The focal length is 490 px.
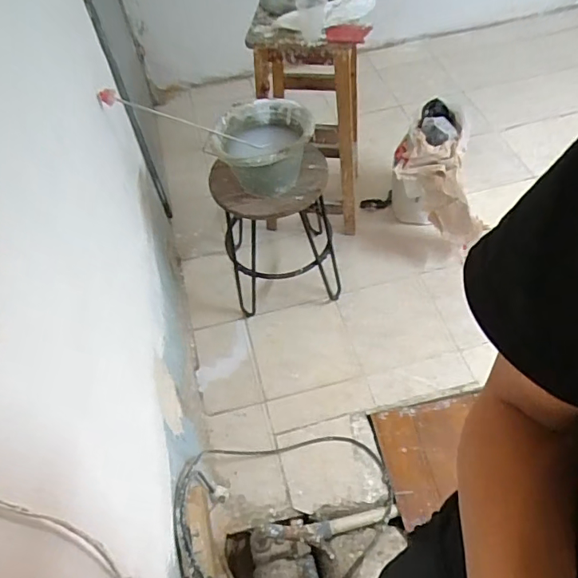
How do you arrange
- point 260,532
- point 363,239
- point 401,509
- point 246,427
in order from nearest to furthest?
point 260,532
point 401,509
point 246,427
point 363,239

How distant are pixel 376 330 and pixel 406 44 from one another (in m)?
1.720

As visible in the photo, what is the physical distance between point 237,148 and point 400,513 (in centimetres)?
97.3

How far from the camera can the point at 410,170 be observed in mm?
1450

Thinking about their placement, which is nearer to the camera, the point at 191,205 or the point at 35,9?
the point at 35,9

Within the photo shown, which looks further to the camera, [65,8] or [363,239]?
[363,239]

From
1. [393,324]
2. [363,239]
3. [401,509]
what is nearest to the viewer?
[401,509]

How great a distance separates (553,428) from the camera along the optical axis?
0.313 metres

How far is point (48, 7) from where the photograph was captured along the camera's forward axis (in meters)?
1.122

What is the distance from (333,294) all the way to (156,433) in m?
0.787

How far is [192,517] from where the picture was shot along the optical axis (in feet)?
2.763

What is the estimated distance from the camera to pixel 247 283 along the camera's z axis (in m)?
1.558

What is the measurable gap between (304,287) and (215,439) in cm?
53.9

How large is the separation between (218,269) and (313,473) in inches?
28.04

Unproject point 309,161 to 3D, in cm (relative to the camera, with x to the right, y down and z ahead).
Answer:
(5.3, -33.4, 129.0)

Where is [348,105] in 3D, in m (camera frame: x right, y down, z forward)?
(0.160, -0.494, 1.326)

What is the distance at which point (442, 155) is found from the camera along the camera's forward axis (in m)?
1.448

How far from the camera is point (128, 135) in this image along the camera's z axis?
1.382m

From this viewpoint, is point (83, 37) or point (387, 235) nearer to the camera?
point (83, 37)

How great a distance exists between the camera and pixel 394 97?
2.601 meters

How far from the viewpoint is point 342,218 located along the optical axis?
1654 millimetres

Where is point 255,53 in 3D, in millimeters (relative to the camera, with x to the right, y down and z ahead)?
(-83, -594, 1239)
